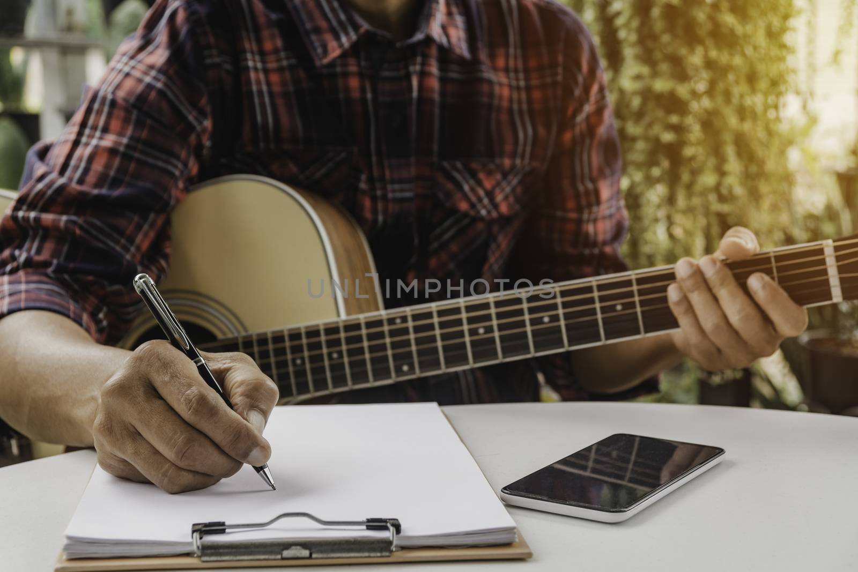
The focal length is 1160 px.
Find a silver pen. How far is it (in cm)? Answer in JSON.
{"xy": [184, 344], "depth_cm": 62.8}
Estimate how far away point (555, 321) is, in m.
0.880
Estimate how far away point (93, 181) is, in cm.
91.7
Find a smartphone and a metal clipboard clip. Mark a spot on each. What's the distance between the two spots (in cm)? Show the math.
Smartphone: at (612, 477), depth ≈ 62.4 cm
Metal clipboard clip: at (294, 544), depth ≈ 53.5 cm
Gap in the image plane ≈ 16.2 cm
Depth gap = 62.4 - 53.5 = 8.9 cm
Total distance = √(gap in the image plane² + depth gap²) = √(16.2² + 8.9²) = 18.5 cm
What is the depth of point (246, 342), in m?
0.931
